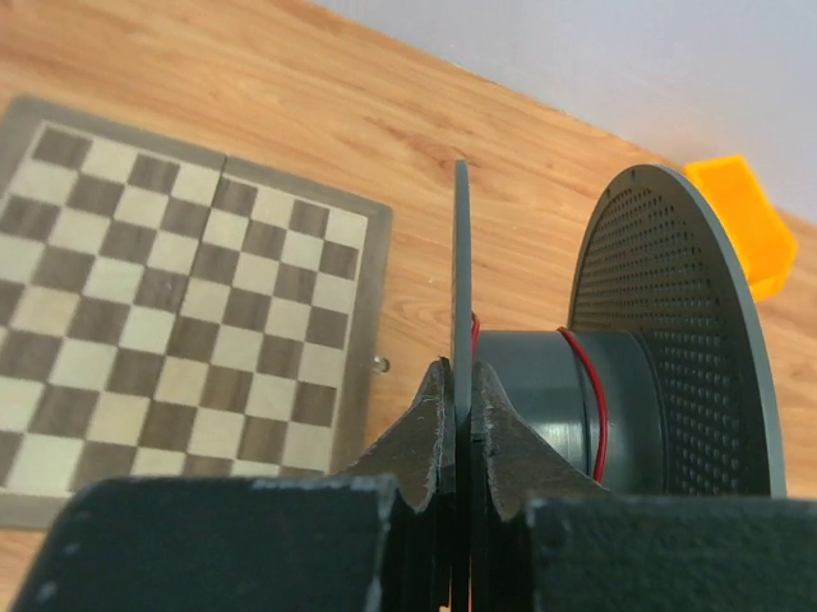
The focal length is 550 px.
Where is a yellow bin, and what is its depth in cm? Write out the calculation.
Location: (765, 247)
Opposite edges: (713, 159), (782, 284)
Apparent span = √((782 − 713)² + (284 − 159)²) = 143 px
Physical span ≈ 18.2 cm
Depth = focal length × physical span / apparent span = 550 × 18.2 / 143 = 70.0 cm
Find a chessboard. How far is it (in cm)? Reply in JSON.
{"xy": [153, 274], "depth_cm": 38.5}
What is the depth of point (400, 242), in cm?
51.9
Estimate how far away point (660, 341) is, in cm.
16.6
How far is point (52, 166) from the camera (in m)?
0.385
